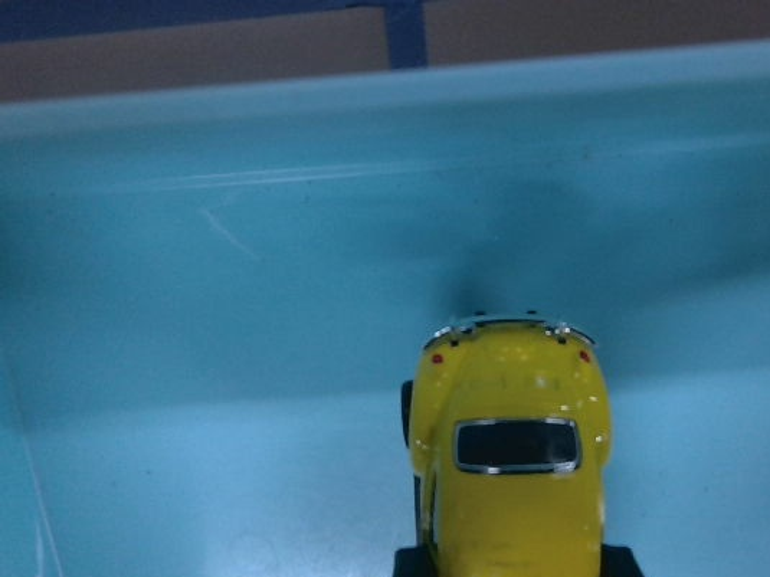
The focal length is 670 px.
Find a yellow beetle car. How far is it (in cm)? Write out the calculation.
Location: (507, 413)
Endpoints: (417, 507), (601, 500)
Apparent size = sqrt((601 - 417)^2 + (507 - 500)^2) = 184 px
True size: about 4.1 cm
Depth = focal length * true size / apparent size = 670 * 4.1 / 184 = 14.9 cm
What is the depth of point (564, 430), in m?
0.14
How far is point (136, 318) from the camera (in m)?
0.20
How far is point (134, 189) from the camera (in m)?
0.19
